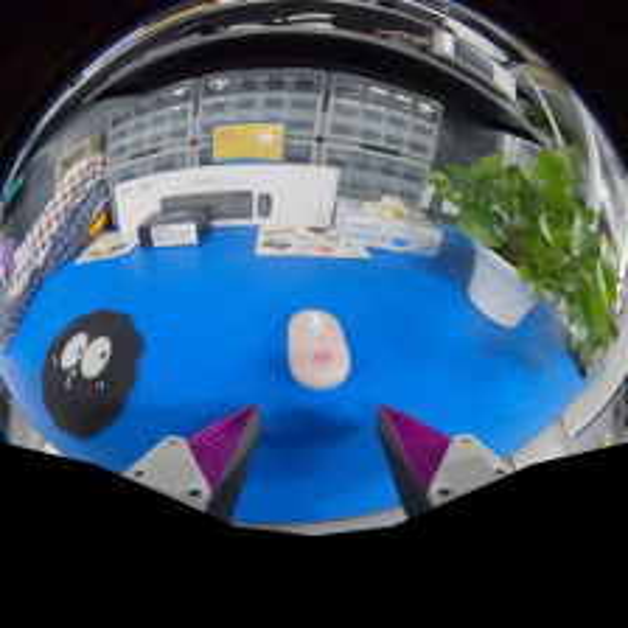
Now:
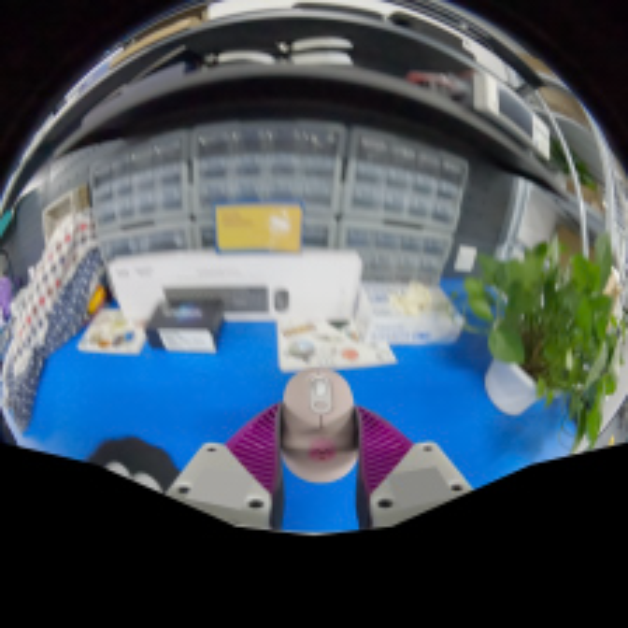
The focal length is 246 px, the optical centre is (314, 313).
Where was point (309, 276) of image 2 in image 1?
[291, 182]
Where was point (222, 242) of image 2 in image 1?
[216, 155]
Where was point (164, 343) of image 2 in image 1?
[153, 241]
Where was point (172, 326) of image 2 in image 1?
[163, 223]
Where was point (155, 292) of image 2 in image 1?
[153, 205]
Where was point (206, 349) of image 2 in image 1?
[190, 241]
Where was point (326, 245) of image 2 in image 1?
[308, 162]
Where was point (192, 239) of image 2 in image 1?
[191, 159]
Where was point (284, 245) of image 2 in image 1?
[269, 155]
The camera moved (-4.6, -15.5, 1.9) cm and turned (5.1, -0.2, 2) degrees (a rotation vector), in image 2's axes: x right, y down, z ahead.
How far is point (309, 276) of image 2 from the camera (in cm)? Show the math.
Match in image 1: (291, 182)
Lens distortion: too large to triangulate
Depth ≈ 45.3 cm
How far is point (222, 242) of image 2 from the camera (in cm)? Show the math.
Match in image 1: (216, 155)
Lens distortion: too large to triangulate
Depth ≈ 39.4 cm
